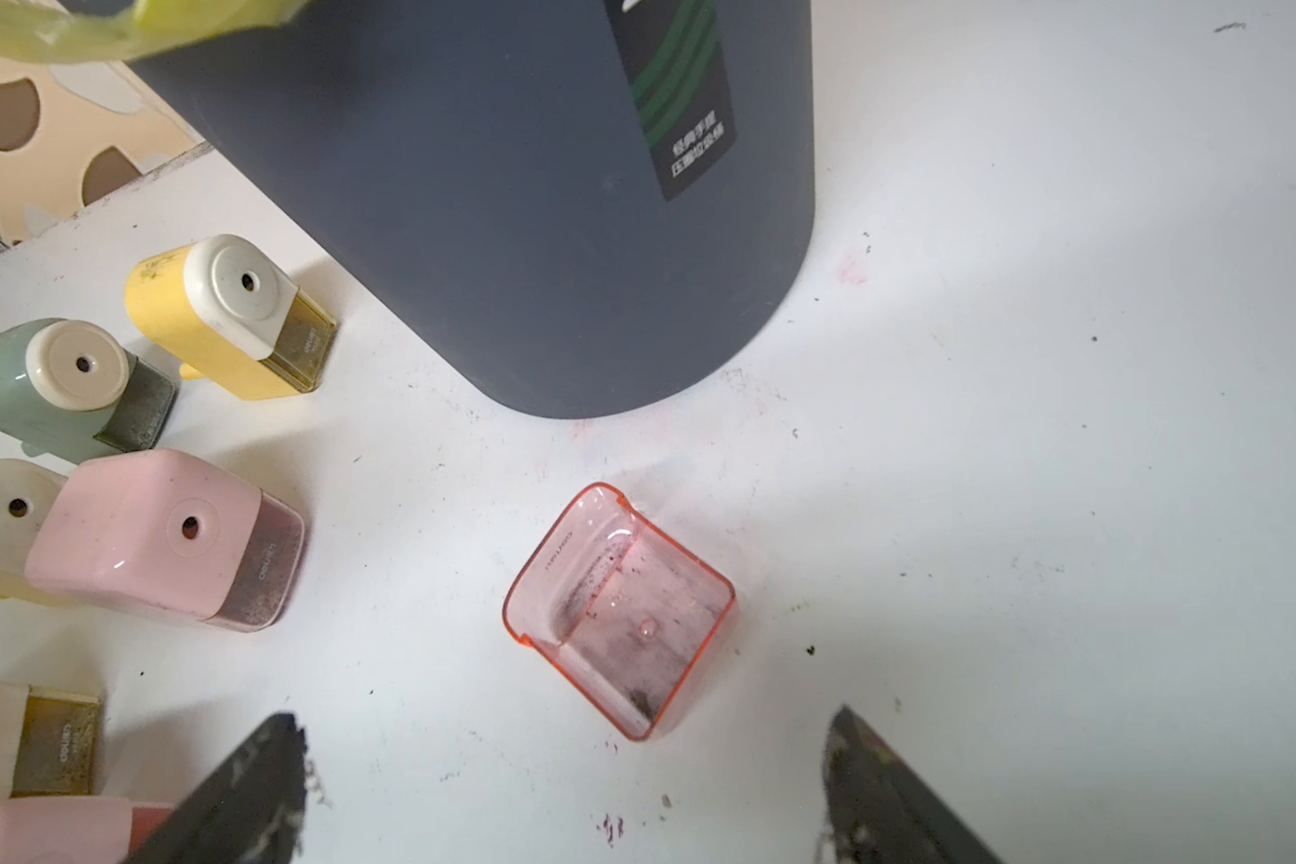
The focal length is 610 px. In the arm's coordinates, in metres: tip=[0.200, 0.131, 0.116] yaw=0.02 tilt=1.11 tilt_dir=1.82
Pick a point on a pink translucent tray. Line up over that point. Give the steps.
Pink translucent tray: at (616, 605)
Going straight down, the gripper lands at: (721, 803)
Error right in the picture ≈ -0.028 m
Error up in the picture ≈ 0.058 m
Picture right, in the arm's axes = (cos(yaw), sin(yaw)) = (cos(0.02), sin(0.02)) = (1.000, 0.020)
Picture up, in the arm's axes = (-sin(yaw), cos(yaw)) = (-0.020, 1.000)
Move = error right × picture right + error up × picture up = -0.028 × (1.000, 0.020) + 0.058 × (-0.020, 1.000) = (-0.029, 0.057) m
Target = tip + move = (0.200, 0.131) + (-0.029, 0.057) = (0.171, 0.188) m
Distance to move = √((-0.029)² + 0.057²) = 0.064 m
Lined up already (within 0.02 m)? 0.064 ≥ 0.02, so no
